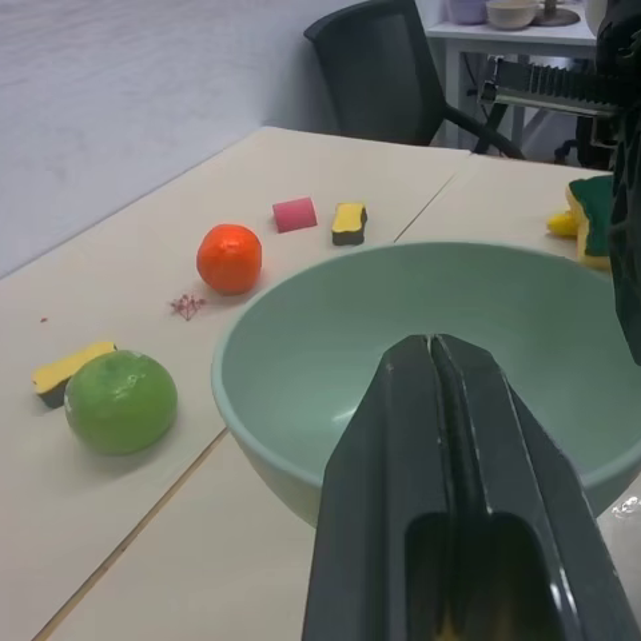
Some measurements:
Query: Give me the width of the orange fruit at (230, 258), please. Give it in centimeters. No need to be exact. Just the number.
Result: 6
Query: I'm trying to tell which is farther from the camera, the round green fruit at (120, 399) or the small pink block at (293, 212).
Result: small pink block
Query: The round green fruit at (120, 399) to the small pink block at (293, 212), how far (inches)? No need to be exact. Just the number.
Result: 14
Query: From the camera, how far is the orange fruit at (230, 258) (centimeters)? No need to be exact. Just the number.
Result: 49
